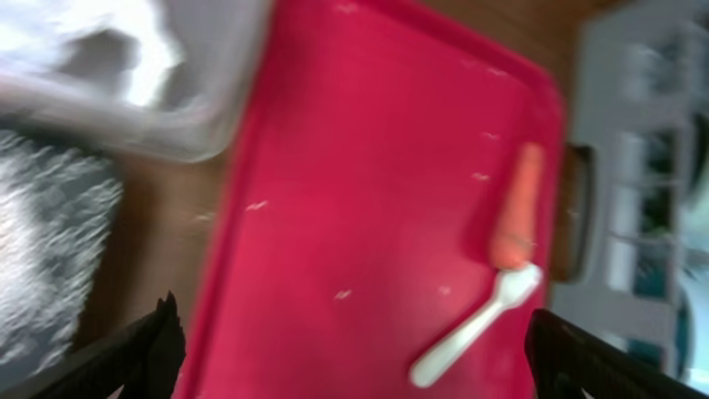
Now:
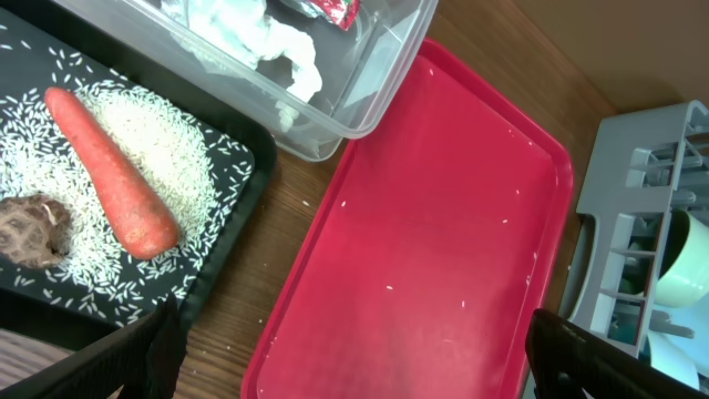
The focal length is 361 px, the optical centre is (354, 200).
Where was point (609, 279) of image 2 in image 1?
[625, 222]
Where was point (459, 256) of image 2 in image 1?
[427, 234]
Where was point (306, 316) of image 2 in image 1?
[235, 358]
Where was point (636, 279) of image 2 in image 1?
[659, 214]
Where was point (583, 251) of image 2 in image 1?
[587, 190]
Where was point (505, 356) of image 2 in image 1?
[510, 339]
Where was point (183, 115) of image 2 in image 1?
out of view
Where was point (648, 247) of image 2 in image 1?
[666, 171]
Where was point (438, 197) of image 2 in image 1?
[385, 168]
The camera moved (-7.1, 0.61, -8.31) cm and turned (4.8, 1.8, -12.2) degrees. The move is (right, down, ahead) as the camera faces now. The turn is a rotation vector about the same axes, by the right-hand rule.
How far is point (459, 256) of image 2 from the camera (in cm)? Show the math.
Same point in image 1: (427, 234)
Lens distortion: small
With the camera's turn undone = (427, 234) rotated by (-4.8, -1.8, 12.2) degrees = (404, 278)
Parallax in x = 404 - 459 = -55 px
Pixels from centre = 404 - 354 = 50 px
Depth = (focal length * move right - pixels from centre * move ahead) / parallax = (361 * (-7.1) - 50 * (-8.31)) / (-55) = (-2563.1 - (-415.5)) / (-55) = -2147.6 / (-55) = 39.0 cm
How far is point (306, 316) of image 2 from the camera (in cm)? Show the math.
Same point in image 1: (235, 358)
Lens distortion: small
With the camera's turn undone = (235, 358) rotated by (-4.8, -1.8, 12.2) degrees = (182, 366)
Parallax in x = 182 - 306 = -124 px
Pixels from centre = 182 - 354 = -172 px
Depth = (focal length * move right - pixels from centre * move ahead) / parallax = (361 * (-7.1) - (-172) * (-8.31)) / (-124) = (-2563.1 - 1429.32) / (-124) = -3992.42 / (-124) = 32.2 cm
